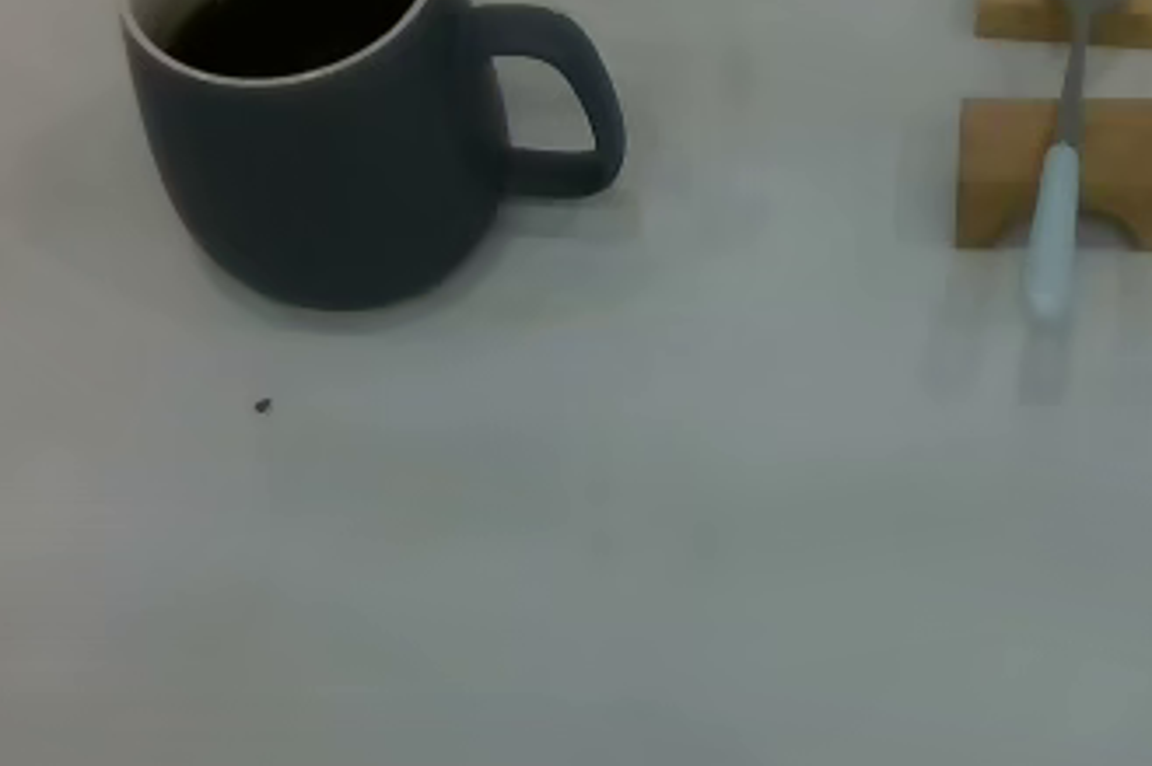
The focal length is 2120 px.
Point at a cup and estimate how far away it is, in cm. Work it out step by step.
Location: (323, 159)
Edge pixels: (161, 179), (471, 1)
Size in the image = sqrt((471 - 161)^2 + (179 - 1)^2) = 357 px
Real size: about 9.3 cm
Depth = focal length * real size / size in the image = 2120 * 9.3 / 357 = 55.2 cm
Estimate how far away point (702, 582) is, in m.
0.54
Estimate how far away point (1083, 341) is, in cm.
57.0
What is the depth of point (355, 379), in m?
0.57
